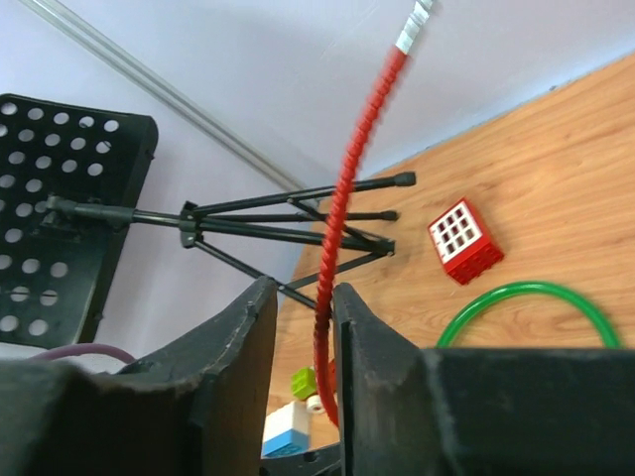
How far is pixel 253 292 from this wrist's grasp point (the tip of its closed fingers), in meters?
0.03

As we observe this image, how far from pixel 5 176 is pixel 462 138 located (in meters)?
0.73

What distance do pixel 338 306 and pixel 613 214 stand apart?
1.342 feet

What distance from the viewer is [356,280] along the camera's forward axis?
0.70 m

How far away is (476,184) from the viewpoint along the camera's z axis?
0.59 metres

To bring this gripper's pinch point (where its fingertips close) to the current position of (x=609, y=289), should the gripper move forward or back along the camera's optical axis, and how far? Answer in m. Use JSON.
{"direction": "forward", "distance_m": 0.225}

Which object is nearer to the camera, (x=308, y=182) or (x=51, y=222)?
(x=51, y=222)

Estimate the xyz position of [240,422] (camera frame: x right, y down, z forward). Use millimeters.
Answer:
(-16, 39, 90)

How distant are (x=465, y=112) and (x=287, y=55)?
12.03 inches

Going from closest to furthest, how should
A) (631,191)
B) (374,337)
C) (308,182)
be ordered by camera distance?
(374,337)
(631,191)
(308,182)

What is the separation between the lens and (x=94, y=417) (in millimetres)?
41

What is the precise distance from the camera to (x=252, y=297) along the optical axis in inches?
4.81

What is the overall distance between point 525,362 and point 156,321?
2.678 feet

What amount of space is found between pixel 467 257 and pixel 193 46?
1.956 ft

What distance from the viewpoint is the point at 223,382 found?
2.95 inches

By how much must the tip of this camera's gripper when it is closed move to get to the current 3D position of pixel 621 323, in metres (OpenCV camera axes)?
(0.259, 0.055, 0.202)

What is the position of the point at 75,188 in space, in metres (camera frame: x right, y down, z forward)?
(-0.382, -0.078, 0.671)

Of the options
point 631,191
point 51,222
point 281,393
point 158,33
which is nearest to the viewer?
point 631,191

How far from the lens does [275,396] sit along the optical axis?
2.290 ft

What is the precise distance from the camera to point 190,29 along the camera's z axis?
723mm

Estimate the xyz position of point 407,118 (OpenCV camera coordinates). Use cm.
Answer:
(15.4, -20.5, 72.9)

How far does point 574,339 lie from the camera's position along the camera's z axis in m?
0.37

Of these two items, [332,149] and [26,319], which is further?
[332,149]

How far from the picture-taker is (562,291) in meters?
0.40

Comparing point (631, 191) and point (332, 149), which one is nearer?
point (631, 191)

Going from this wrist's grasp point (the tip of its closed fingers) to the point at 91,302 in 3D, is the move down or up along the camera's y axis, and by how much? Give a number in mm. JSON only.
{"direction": "down", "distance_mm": 77}

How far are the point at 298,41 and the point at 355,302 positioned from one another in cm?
64.6
